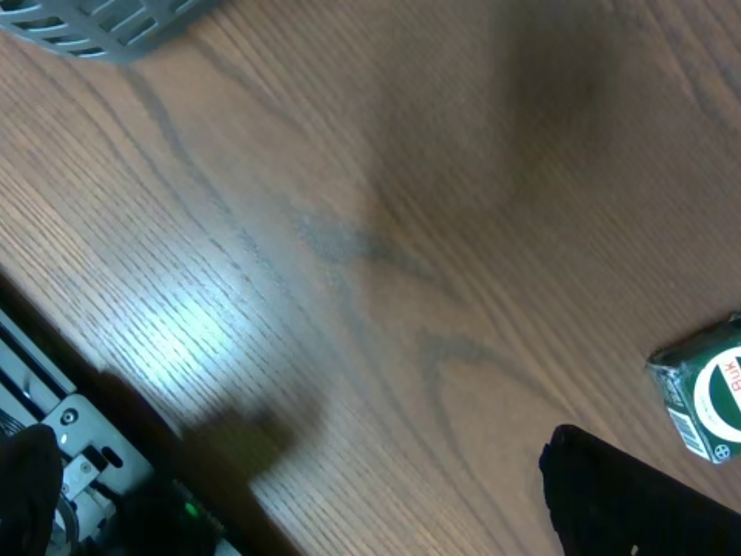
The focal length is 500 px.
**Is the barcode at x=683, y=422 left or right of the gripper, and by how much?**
right: 9.1 inches

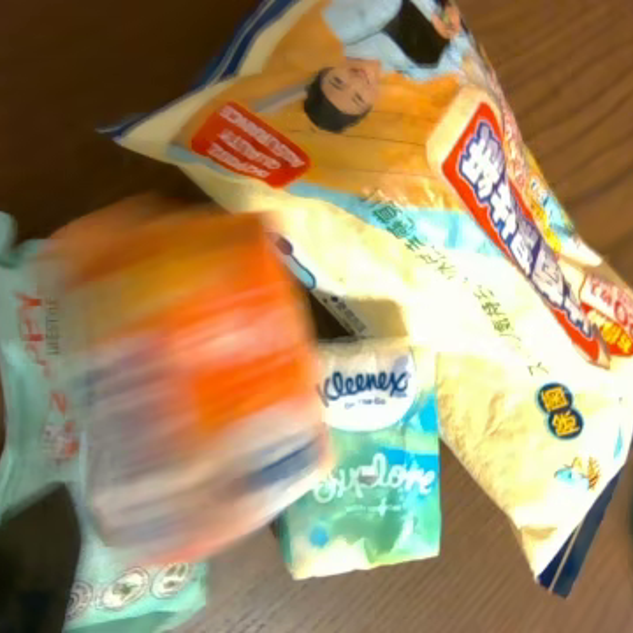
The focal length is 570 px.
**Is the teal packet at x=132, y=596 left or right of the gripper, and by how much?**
left: 2.3 inches

